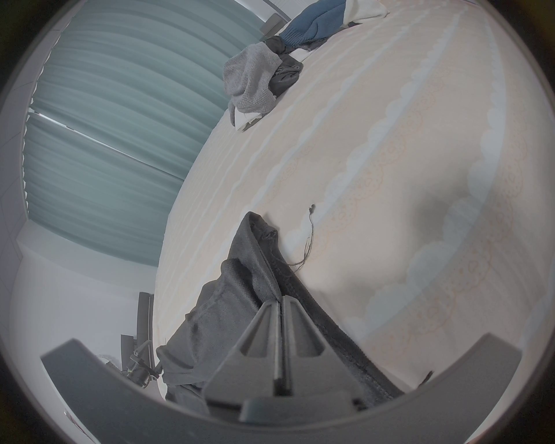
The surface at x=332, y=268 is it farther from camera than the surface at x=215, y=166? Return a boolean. False
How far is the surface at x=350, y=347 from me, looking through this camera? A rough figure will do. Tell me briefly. Depth: 6 centimetres.
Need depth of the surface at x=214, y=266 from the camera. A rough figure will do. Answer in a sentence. Its depth is about 20 centimetres.
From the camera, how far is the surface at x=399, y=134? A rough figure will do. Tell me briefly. 8 centimetres.
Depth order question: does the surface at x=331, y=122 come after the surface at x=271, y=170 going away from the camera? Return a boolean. False
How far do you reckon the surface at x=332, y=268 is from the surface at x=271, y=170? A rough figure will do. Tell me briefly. Roughly 13 centimetres.
